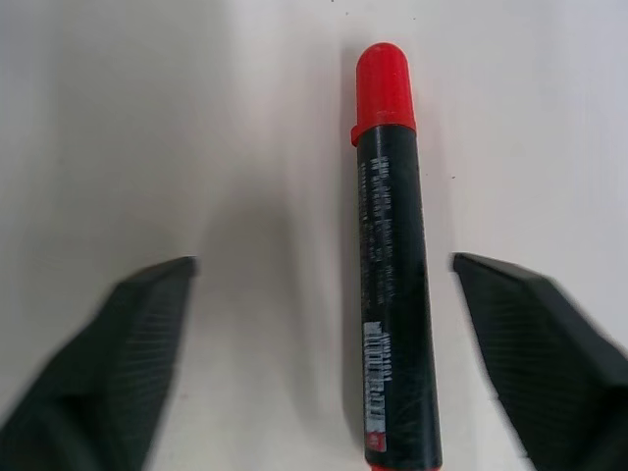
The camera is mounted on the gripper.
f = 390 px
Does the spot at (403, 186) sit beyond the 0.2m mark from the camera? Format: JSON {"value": false}
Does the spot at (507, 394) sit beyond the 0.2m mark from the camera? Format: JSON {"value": false}
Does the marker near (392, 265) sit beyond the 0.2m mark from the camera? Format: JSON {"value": false}
